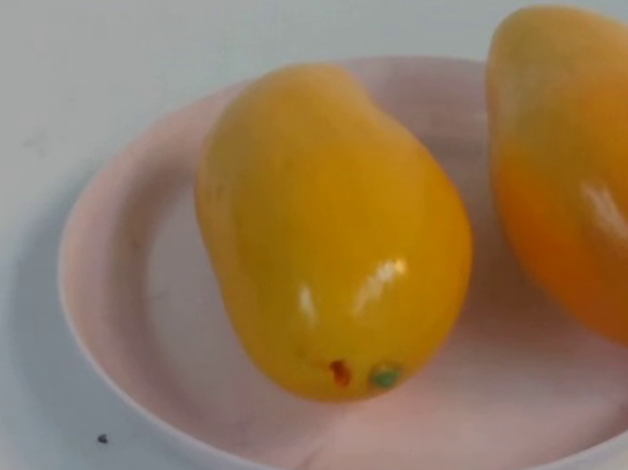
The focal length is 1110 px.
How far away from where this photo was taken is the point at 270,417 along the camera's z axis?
0.28m

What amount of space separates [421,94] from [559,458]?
15.2cm

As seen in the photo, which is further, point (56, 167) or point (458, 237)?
point (56, 167)

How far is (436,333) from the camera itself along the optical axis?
246 millimetres

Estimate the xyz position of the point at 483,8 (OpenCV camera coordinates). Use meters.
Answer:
(0.066, -0.088, 0.439)

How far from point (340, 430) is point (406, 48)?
0.626 feet

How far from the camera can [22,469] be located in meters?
0.27

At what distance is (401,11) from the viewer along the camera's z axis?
44.1cm

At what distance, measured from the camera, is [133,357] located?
29.0cm

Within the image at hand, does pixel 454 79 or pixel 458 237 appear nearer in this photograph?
pixel 458 237

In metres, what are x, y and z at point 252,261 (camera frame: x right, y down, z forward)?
(-0.014, 0.006, 0.248)

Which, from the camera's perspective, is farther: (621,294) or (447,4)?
(447,4)

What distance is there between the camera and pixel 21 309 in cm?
31.7

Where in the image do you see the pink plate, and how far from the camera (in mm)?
[138,307], 306 mm

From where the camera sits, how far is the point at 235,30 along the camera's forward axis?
0.44 m

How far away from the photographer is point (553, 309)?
301 millimetres

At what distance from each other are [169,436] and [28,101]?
0.637 ft

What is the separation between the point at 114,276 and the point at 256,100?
0.07 metres
